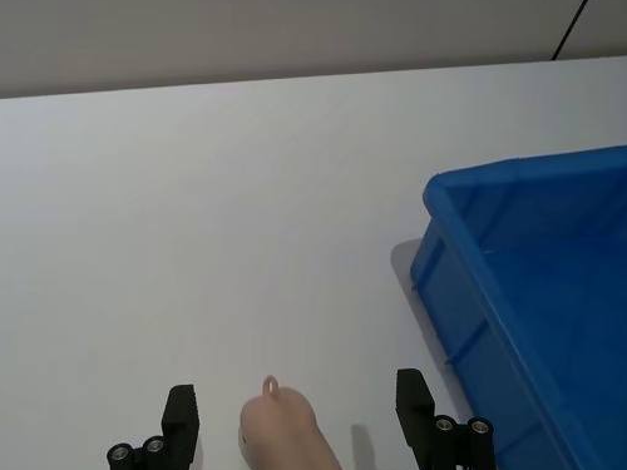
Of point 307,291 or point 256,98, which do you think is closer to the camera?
point 307,291

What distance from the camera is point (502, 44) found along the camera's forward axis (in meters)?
0.431

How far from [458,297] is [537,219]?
0.270 ft

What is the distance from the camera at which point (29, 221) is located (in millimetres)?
264

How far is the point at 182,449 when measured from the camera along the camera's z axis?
0.510 feet

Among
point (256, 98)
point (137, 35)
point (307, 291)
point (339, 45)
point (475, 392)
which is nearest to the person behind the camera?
point (475, 392)

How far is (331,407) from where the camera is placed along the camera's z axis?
0.243 meters

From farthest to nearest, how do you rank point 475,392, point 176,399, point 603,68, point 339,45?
point 603,68 > point 339,45 > point 475,392 > point 176,399

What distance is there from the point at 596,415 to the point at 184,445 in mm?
206

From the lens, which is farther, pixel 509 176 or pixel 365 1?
pixel 365 1

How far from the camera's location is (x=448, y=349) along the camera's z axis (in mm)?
259

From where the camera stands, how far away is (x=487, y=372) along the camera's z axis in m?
0.221

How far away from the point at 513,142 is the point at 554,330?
157mm

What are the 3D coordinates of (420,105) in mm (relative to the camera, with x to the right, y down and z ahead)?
(82, -99, 383)

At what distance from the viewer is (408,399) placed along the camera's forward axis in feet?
0.545

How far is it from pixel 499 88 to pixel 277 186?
224 mm

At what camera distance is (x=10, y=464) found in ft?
0.657

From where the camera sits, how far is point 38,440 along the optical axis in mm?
207

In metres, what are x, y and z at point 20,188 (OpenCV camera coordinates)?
(-0.170, -0.027, 0.274)

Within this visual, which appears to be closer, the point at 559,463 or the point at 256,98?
the point at 559,463

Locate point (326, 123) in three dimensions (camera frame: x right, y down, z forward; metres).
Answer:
(0.009, -0.080, 0.353)

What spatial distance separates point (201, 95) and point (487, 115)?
21.8 cm

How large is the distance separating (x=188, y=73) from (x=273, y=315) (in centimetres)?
19.9
